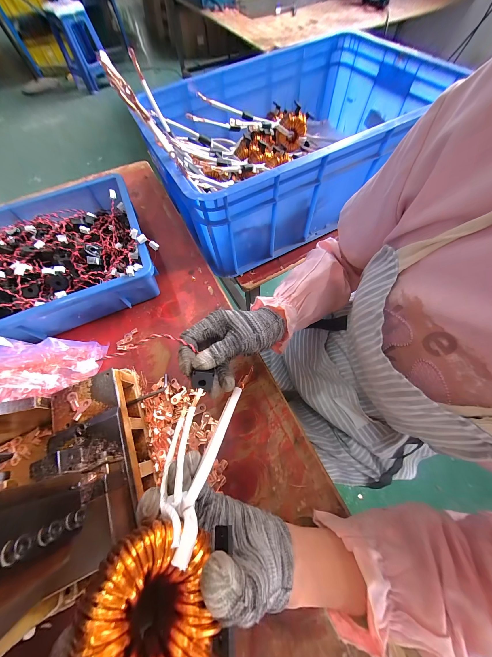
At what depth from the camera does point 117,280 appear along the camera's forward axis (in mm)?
319

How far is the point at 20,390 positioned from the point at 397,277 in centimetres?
45.9

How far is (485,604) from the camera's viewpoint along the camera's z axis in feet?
0.548

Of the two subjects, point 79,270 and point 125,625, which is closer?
point 125,625

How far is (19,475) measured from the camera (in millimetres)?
274

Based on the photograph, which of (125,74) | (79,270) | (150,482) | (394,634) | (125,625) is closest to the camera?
(125,625)

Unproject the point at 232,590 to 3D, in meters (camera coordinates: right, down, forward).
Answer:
(-0.008, 0.155, 0.127)

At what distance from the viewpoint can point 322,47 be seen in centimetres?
48.8

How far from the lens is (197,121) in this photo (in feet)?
1.635

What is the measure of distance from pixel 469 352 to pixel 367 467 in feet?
0.904

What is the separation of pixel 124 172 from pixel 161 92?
0.634 ft

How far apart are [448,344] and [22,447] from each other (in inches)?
19.99

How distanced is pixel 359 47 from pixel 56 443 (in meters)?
0.914

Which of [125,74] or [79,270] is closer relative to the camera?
[79,270]

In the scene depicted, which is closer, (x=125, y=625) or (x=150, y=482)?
(x=125, y=625)

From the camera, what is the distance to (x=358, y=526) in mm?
221

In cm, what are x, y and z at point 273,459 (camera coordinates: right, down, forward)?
(3.6, 17.3, 28.2)

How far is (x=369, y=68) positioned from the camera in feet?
1.580

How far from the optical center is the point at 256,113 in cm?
53.2

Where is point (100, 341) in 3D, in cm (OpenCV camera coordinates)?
(-24.5, 2.2, 36.2)

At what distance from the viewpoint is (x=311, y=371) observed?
16.31 inches

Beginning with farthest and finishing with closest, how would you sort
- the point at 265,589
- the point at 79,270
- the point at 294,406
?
the point at 294,406, the point at 79,270, the point at 265,589

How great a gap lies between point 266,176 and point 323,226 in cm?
23.6
